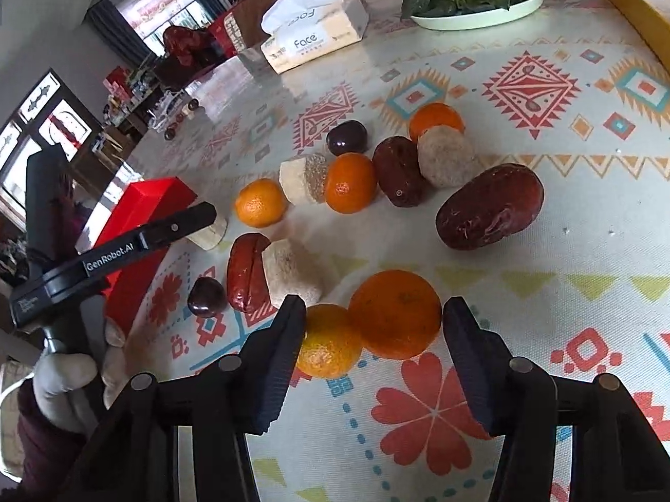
Query: To land on the tissue box at pixel <327, 29>, should the small orange fruit at pixel <350, 179> move up or down on screen?
Result: up
Query: is the small orange fruit at pixel <350, 179> too wide for a gripper opening of 1.5 centimeters?
Result: yes
Query: To bring the tissue box at pixel <327, 29> to the dark red oblong fruit at pixel <501, 200>, is the motion to the right or to the left in the image?
Result: right
Query: To put the dark red oblong fruit at pixel <501, 200> where the small orange fruit at pixel <350, 179> is, should it go right or left in the photo?
Result: left
Query: In the image, is the dark red oblong fruit at pixel <501, 200> down or up with respect to the tissue box at pixel <327, 29>?
Result: down
